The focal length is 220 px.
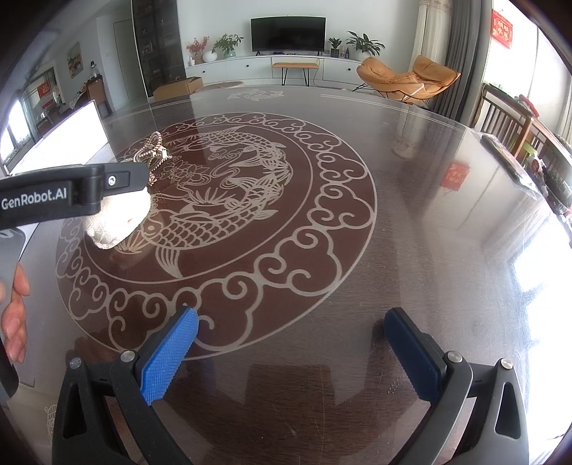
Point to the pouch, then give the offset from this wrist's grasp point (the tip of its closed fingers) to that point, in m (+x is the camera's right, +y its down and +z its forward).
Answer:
(114, 222), offset (-0.136, -0.054, 0.003)

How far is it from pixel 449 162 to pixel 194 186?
0.31 metres

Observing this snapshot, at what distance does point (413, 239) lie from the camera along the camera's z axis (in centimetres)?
14.8

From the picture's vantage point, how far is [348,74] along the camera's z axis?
2114 mm

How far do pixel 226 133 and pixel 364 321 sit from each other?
258 millimetres

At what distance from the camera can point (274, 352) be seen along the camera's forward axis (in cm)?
10.4

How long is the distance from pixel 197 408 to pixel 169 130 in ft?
1.19

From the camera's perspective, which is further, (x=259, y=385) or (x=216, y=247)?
(x=216, y=247)

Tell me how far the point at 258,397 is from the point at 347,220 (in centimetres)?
12.9

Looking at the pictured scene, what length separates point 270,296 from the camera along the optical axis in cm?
12.3

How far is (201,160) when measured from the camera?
211 mm

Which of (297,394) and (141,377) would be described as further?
(297,394)

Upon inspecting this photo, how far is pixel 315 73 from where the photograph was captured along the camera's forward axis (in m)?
2.17

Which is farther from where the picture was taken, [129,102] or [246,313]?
[129,102]

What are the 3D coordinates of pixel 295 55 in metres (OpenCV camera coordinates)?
(0.081, -2.346, 2.018)

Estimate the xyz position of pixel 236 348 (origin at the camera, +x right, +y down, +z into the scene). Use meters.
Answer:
(-0.028, 0.054, 0.105)

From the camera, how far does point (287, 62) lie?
209.1cm

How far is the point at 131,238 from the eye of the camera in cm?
14.9
